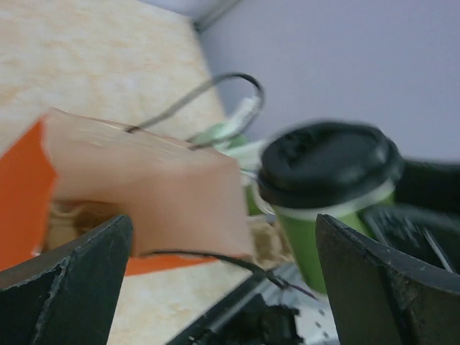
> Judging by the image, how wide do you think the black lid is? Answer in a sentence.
The width across the black lid works out to 86 mm.
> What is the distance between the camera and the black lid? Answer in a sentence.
The camera sees the black lid at a depth of 189 mm.
